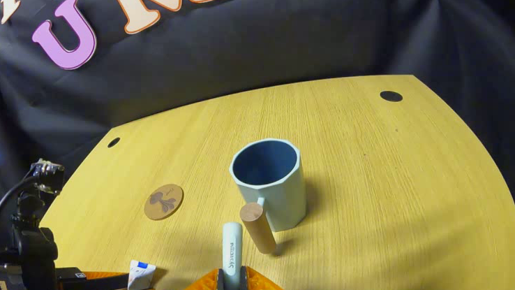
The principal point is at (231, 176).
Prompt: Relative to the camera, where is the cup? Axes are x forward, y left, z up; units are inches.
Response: 11.2, -1.8, 0.7

